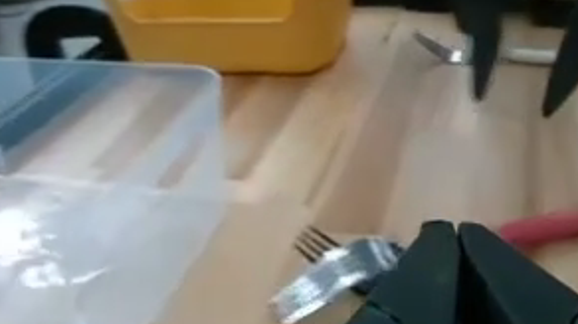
Tell me the distance from the viewpoint to the point at column 398, row 76. Give it in inches.
Answer: 20.3
Can you tell me which is farther away, the point at column 139, row 238 or the point at column 42, row 56?
Answer: point at column 42, row 56
As seen in the photo, which lies farther from the camera: the point at column 420, row 58 or the point at column 450, row 287?
Answer: point at column 420, row 58
please estimate depth for the point at column 266, row 162
Give it in inches.
Answer: 16.7
Give me the range from the camera to the point at column 501, row 109. Give it in inches.
Answer: 17.6
